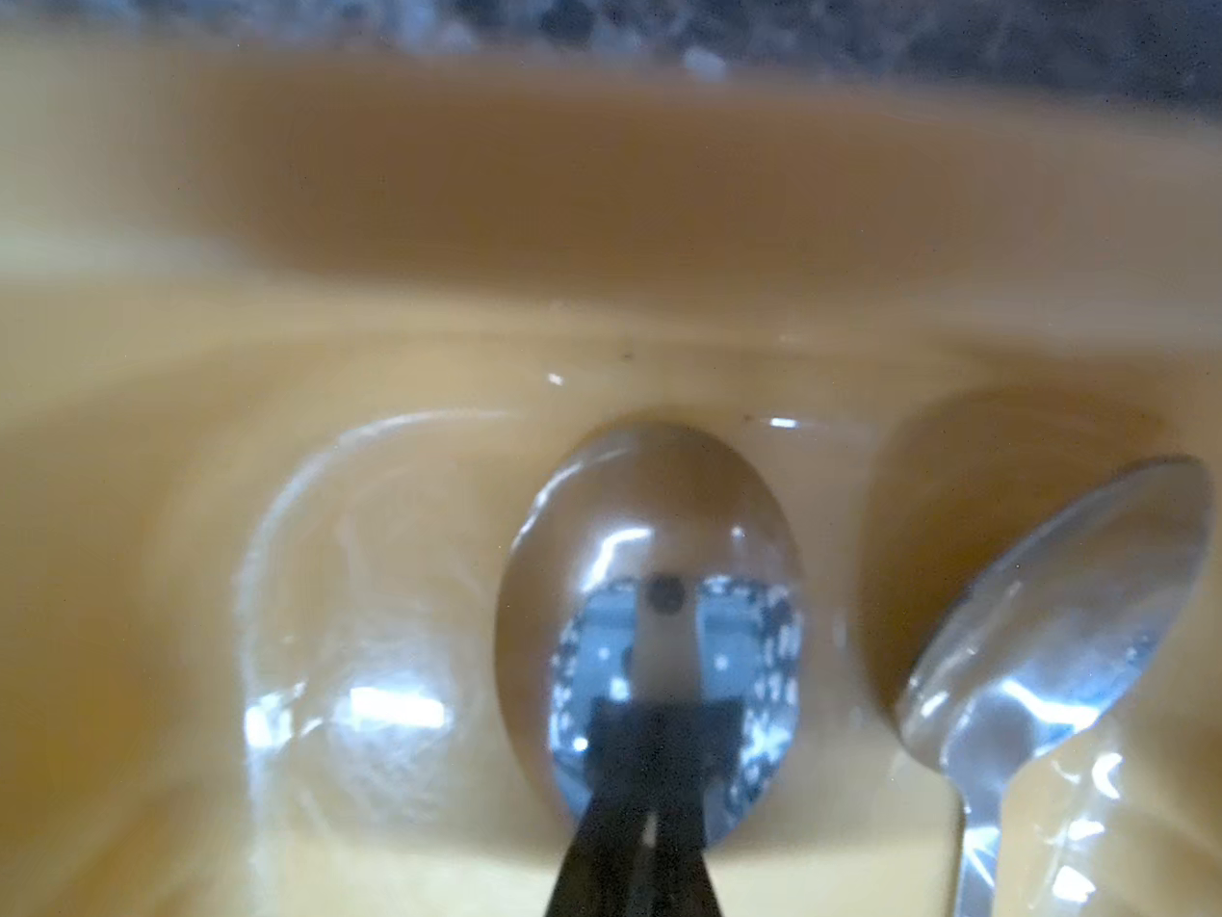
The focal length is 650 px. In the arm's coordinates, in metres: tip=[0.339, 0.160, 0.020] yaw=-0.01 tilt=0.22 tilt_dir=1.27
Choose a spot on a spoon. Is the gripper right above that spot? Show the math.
Spoon: pixel (648, 598)
Going straight down, the gripper lands at: (627, 861)
Error right in the image ≈ 0.003 m
Error up in the image ≈ 0.039 m
Image right, in the arm's axes = (cos(yaw), sin(yaw)) = (cos(-0.01), sin(-0.01)) = (1.000, -0.010)
Image up, in the arm's axes = (-sin(yaw), cos(yaw)) = (0.010, 1.000)
Move = error right × image right + error up × image up = 0.003 × (1.000, -0.010) + 0.039 × (0.010, 1.000) = (0.003, 0.039) m
Target = tip + move = (0.339, 0.160) + (0.003, 0.039) = (0.342, 0.199) m
Length of the move = √(0.003² + 0.039²) = 0.039 m
Lined up (within 0.02 m)? 0.039 ≥ 0.02, so no
